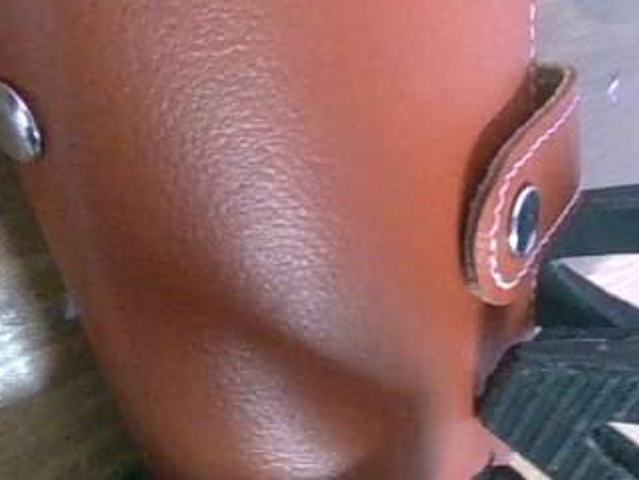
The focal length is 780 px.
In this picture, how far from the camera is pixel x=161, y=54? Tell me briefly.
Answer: Pixel x=161, y=54 appears at a camera distance of 6.0cm.
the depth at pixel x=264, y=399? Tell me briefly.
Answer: Pixel x=264, y=399 is at a depth of 8.0cm.
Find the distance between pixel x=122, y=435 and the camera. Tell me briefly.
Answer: Seen from the camera, pixel x=122, y=435 lies at a depth of 9.1cm.
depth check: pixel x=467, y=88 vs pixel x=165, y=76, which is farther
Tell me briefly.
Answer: Measured from the camera, the farther of pixel x=467, y=88 and pixel x=165, y=76 is pixel x=467, y=88.
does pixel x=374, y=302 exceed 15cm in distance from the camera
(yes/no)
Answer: no
